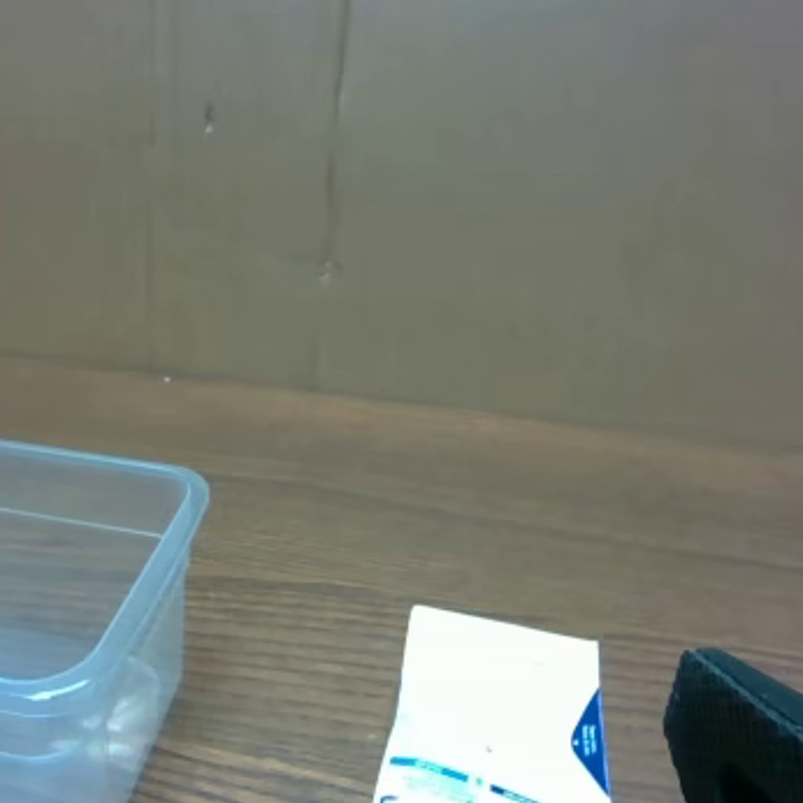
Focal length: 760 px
What distance is the white box at x=497, y=725 from the robot's fingertips? -> 0.217 meters
